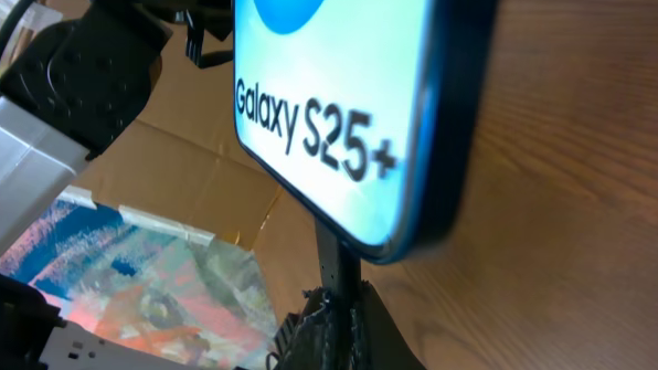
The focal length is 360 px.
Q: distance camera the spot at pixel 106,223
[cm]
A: About 84 cm from the camera.
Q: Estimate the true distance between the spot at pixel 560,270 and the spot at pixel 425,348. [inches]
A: About 7 in.
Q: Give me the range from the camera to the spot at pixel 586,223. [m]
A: The depth is 0.31 m.
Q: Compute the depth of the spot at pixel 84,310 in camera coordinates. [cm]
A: Depth: 88 cm.
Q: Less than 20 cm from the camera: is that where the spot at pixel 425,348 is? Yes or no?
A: No
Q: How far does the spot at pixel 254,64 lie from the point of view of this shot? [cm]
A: I'd say 8 cm.
